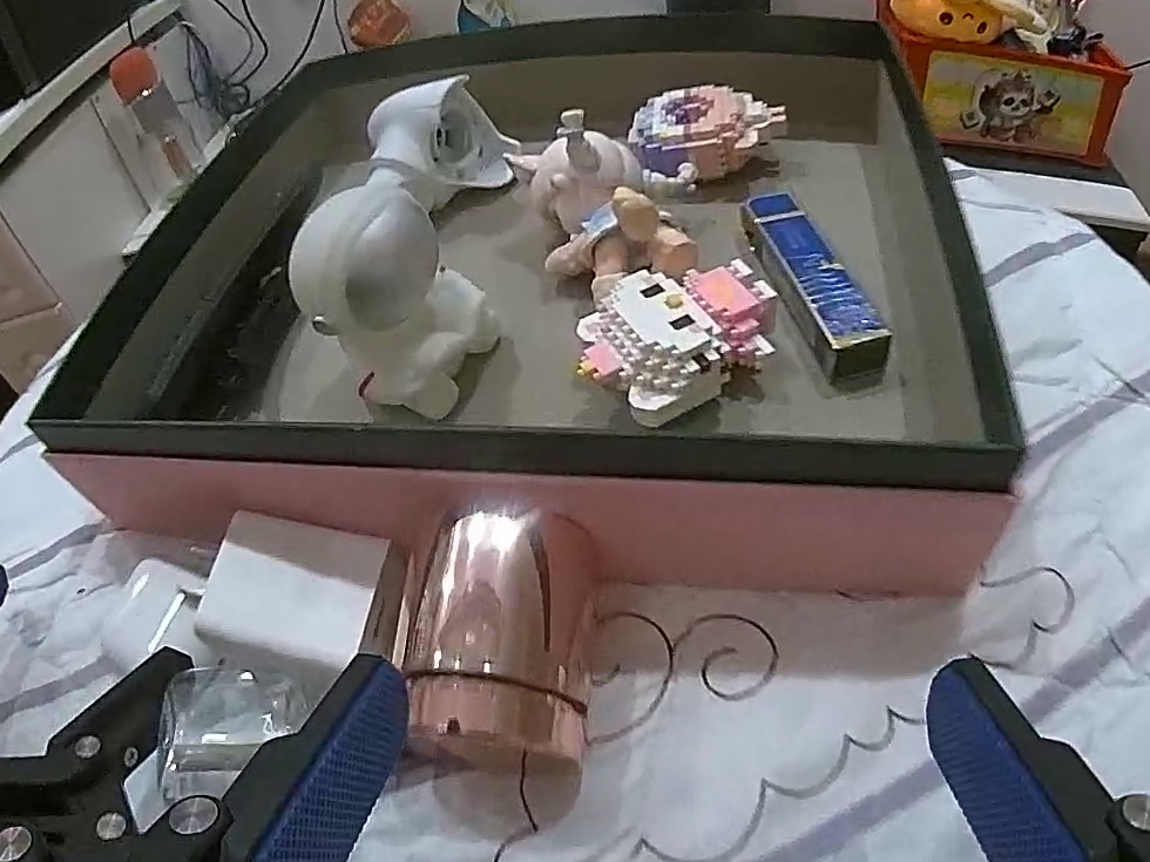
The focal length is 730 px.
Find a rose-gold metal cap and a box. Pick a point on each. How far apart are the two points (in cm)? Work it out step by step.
Rose-gold metal cap: pixel (496, 677), depth ~ 13.8 cm
Box: pixel (1012, 100), depth ~ 76.6 cm
Gap in the image plane ~ 71.2 cm
Depth gap = 76.6 - 13.8 = 62.8 cm
Distance = sqrt(gap in the image plane**2 + depth gap**2) = sqrt(71.2**2 + 62.8**2) = 94.9 cm
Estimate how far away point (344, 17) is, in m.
0.912
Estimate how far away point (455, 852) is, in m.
0.147
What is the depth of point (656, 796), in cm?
15.3
